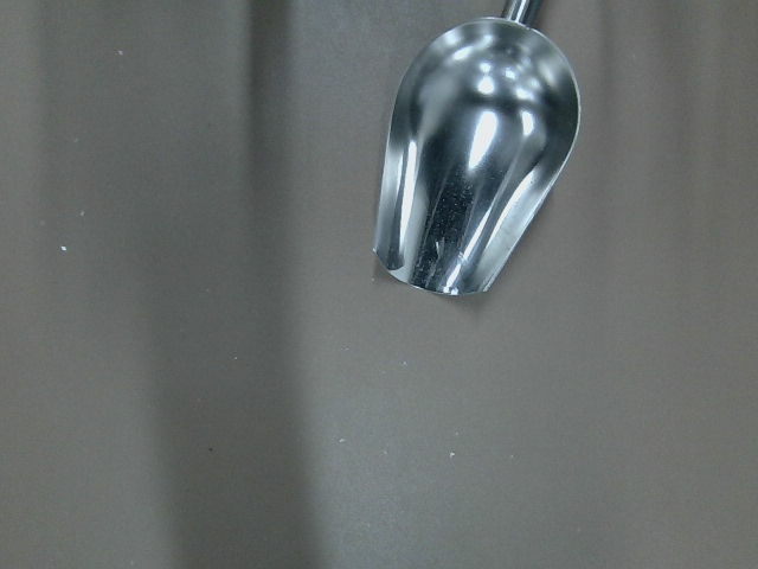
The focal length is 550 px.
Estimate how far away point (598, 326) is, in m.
0.330
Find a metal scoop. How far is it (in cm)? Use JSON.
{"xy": [486, 117], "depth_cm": 29.4}
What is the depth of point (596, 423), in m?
0.333
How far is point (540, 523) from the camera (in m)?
0.336
